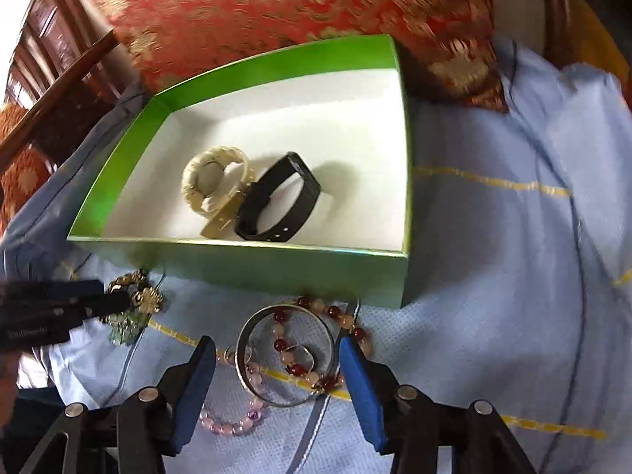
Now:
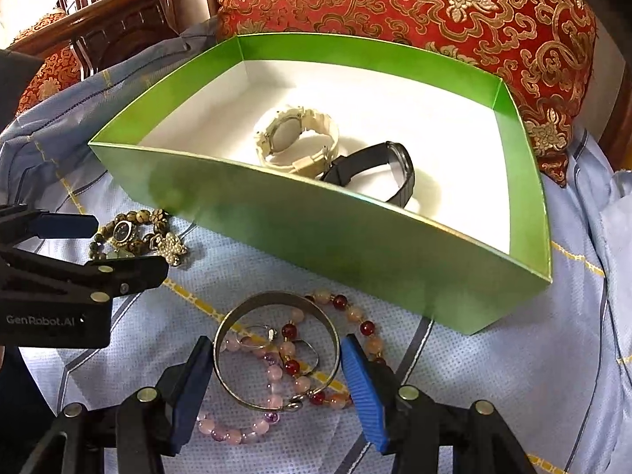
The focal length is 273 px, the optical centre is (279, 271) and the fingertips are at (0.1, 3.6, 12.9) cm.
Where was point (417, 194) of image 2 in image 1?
[331, 190]
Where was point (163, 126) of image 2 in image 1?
[124, 195]
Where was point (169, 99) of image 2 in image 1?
[124, 167]
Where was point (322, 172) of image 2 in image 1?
[240, 205]
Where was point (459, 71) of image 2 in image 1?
[353, 47]
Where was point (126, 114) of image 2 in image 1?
[93, 193]
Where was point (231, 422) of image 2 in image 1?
[226, 419]
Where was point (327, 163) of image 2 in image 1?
[242, 195]
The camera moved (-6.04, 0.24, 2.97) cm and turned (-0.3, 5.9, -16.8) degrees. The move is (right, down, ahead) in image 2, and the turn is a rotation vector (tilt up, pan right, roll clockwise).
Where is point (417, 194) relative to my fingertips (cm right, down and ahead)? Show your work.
Match in image 1: (331, 190)
Lens distortion: too large to triangulate
Depth ≈ 16.5 cm
Right of the camera ≈ 9.5 cm
Down from the camera ≈ -5.3 cm
From the fingertips = (right, down, depth) - fingertips = (9.5, -5.3, 16.5) - (0.1, 3.6, 12.9) = (9.4, -8.9, 3.6) cm
Would the fingertips close on that exact spot? no
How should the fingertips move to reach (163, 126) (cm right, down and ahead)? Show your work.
Match in image 1: (124, 195)
Lens distortion: too large to triangulate
Depth ≈ 20.3 cm
Right of the camera ≈ -10.4 cm
Down from the camera ≈ -13.0 cm
From the fingertips = (right, down, depth) - fingertips = (-10.4, -13.0, 20.3) - (0.1, 3.6, 12.9) = (-10.5, -16.6, 7.4) cm
Would the fingertips close on that exact spot? no
